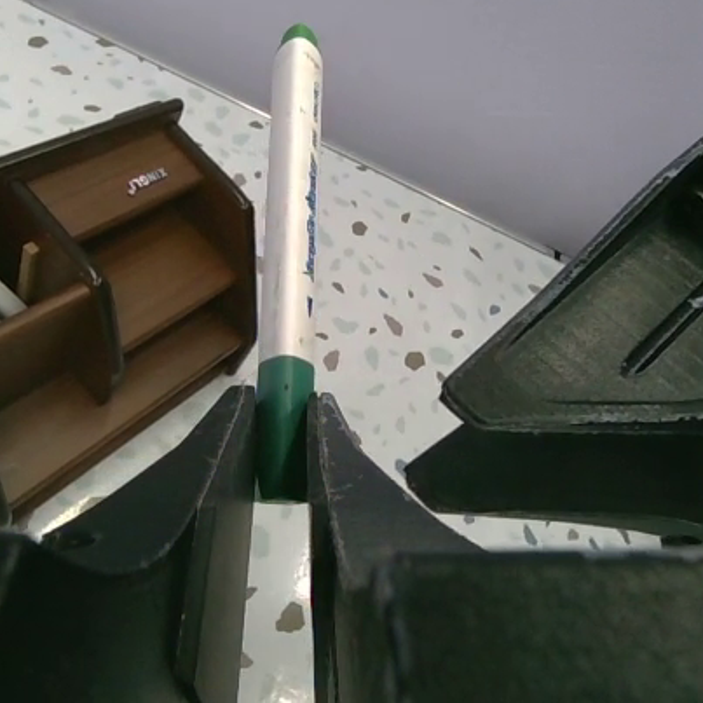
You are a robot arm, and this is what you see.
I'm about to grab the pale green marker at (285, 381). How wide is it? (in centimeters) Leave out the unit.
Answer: 1.1
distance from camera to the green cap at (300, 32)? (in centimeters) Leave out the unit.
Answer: 18.2
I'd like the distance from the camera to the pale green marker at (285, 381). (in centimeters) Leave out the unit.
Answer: 14.5
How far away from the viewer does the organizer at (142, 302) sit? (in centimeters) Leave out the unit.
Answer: 37.6
